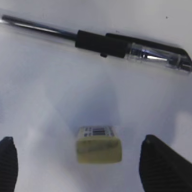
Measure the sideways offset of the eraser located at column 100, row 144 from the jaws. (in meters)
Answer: right by 0.011 m
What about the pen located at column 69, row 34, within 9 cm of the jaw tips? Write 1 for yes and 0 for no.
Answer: 1
